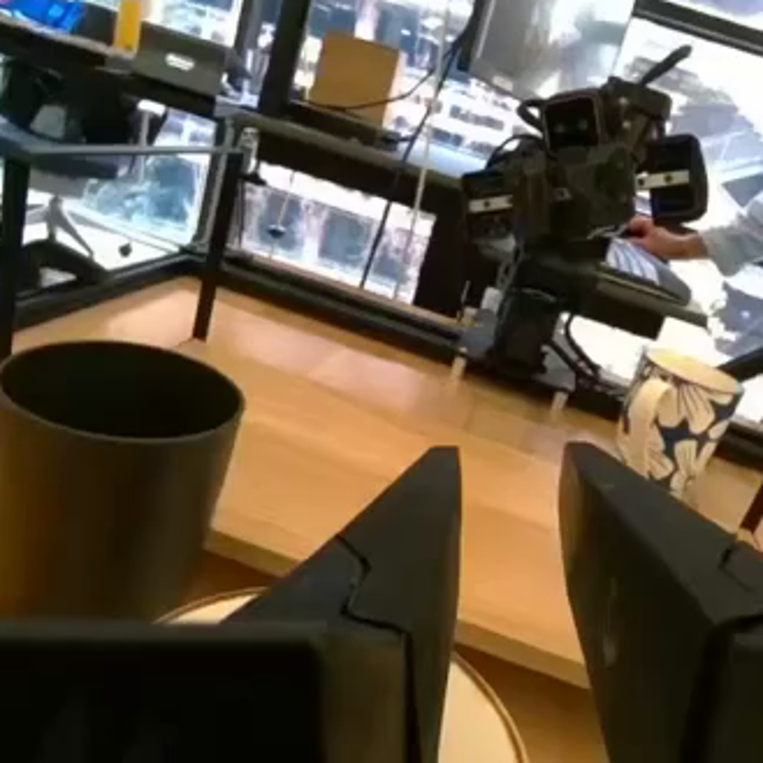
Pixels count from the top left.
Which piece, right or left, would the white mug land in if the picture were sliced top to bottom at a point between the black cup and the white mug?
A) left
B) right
B) right
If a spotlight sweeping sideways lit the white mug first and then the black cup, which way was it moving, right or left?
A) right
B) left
B) left
